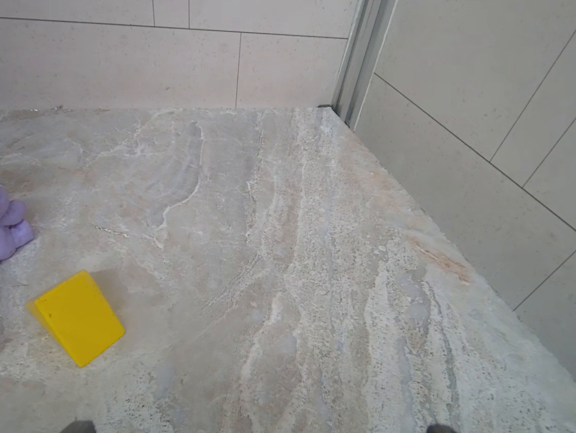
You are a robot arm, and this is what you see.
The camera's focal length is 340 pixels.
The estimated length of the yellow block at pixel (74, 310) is 4.2cm.
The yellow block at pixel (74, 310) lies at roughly 18.7cm from the camera.
